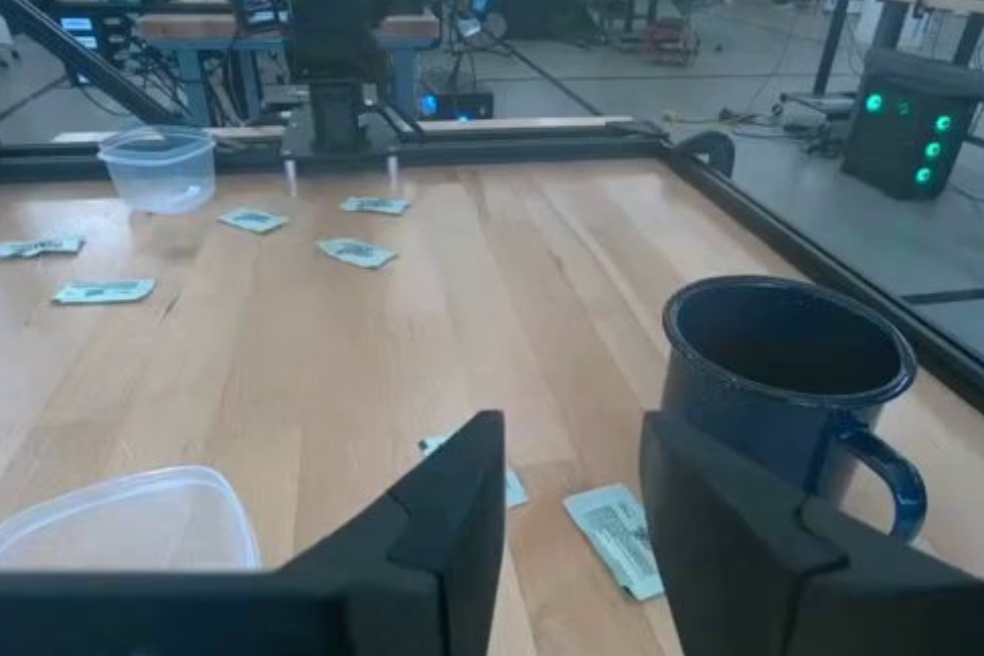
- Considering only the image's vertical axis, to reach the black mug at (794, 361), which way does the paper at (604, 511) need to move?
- up
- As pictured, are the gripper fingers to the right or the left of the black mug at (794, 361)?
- left
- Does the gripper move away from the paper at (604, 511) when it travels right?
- no
